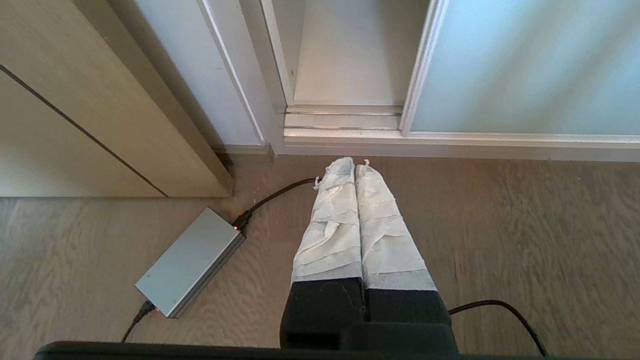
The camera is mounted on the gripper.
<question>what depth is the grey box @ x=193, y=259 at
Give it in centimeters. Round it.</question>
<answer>About 67 cm</answer>
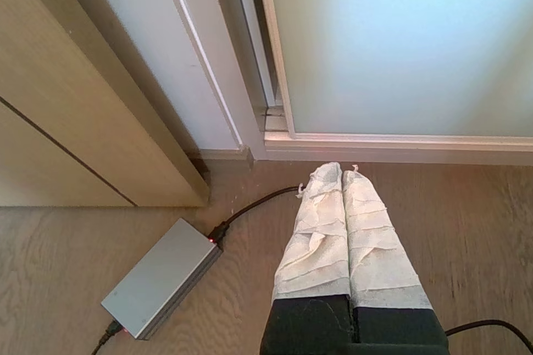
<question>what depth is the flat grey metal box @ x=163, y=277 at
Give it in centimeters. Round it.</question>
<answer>About 67 cm</answer>
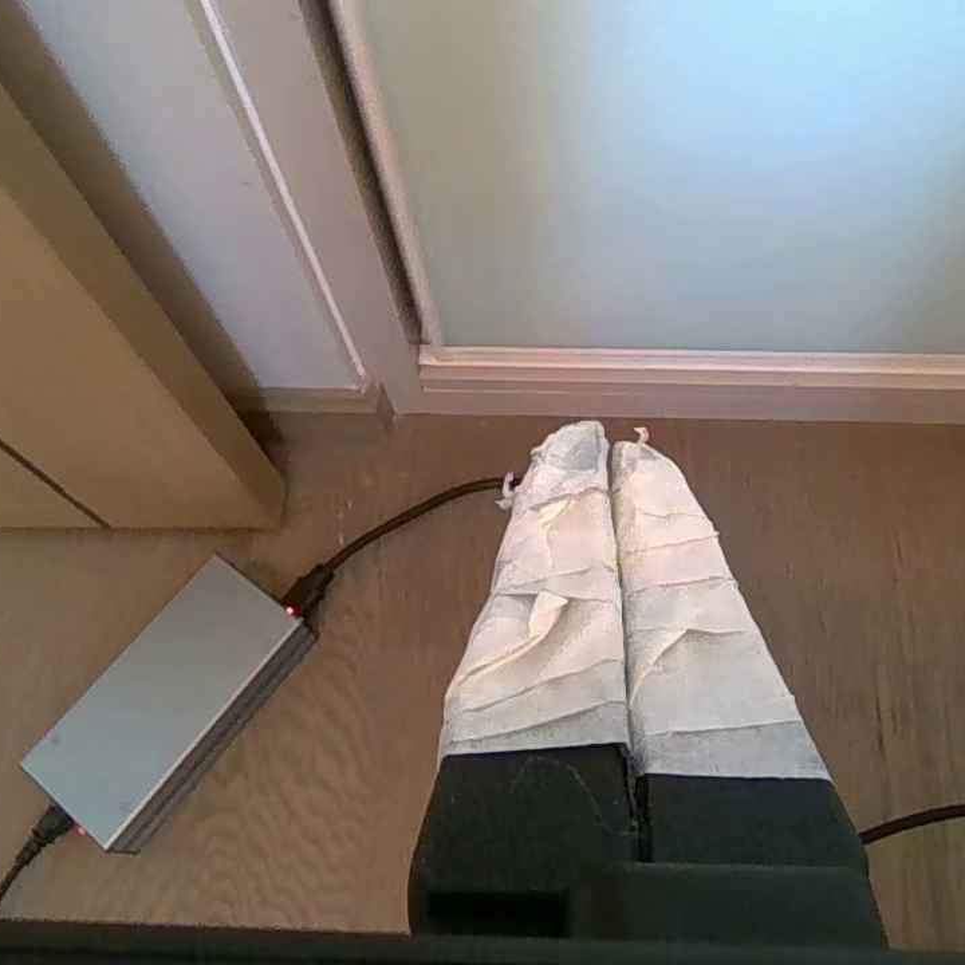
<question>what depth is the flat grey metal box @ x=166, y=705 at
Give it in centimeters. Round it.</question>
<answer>About 67 cm</answer>
